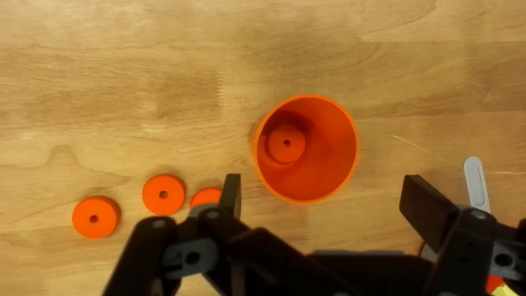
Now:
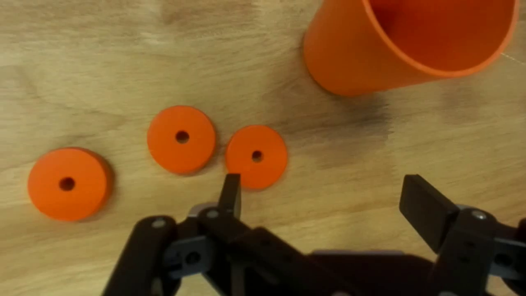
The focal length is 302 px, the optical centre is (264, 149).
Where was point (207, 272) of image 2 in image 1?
on the gripper
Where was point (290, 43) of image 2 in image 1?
[242, 132]
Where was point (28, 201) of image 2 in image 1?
[71, 225]
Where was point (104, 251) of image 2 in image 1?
[113, 255]
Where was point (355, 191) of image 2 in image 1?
[276, 230]
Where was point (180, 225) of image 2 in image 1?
on the gripper
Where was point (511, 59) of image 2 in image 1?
[412, 144]
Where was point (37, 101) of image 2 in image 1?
[77, 166]
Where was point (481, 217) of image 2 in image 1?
on the gripper
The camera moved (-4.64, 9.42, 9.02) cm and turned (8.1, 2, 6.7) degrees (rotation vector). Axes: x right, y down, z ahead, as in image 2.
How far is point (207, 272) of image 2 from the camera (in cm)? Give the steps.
Match in image 1: it moves with the camera, so can't triangulate
Estimated depth ≈ 11.5 cm
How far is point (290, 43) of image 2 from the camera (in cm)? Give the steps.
Match in image 1: (242, 132)
Lens distortion: small
Without the rotation = (242, 132) rotated by (-8.1, -2, -6.7) degrees = (232, 178)
Shift in y = 178 − 43 = 135 px
Pixels from centre = 178 − 149 = 29 px
Depth = (focal length × move down − pixels from centre × move ahead) / shift = (302 × 9.42 − 29 × 9.02) / 135 = (2844.84 − 261.58) / 135 = 2583.26 / 135 = 19.1 cm
